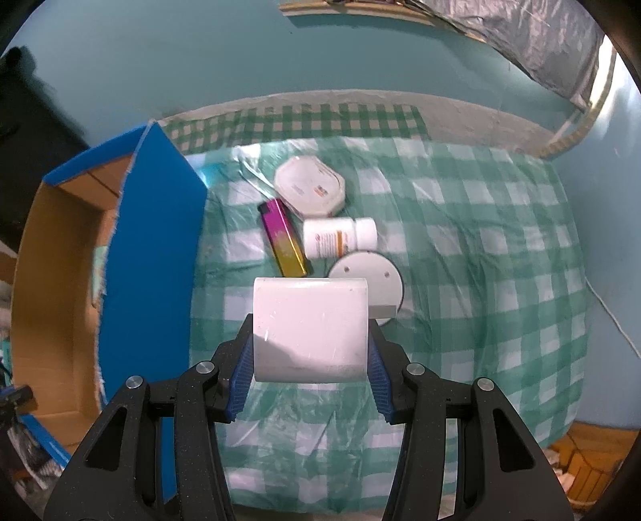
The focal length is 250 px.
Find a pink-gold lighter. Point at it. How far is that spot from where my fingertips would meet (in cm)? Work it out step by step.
Where the fingertips would meet: at (312, 327), depth ≈ 12.9 cm
Pink-gold lighter: at (282, 238), depth ≈ 21.3 cm
Forward = object depth - fingertip depth = 21.3 - 12.9 = 8.4 cm
Right of the fingertips ≈ -2.5 cm
Down from the fingertips ≈ -5.5 cm
Straight-line distance = √(forward² + right² + down²) = √(8.4² + (-2.5)² + (-5.5)²) = 10.3 cm
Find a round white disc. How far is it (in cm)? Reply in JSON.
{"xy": [376, 273], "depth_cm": 18.0}
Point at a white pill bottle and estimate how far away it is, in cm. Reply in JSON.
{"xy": [336, 237], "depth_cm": 18.8}
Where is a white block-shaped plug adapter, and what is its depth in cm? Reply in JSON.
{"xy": [310, 320], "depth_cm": 10.7}
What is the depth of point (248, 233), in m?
0.23
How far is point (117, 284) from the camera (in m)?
0.11
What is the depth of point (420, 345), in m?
0.19
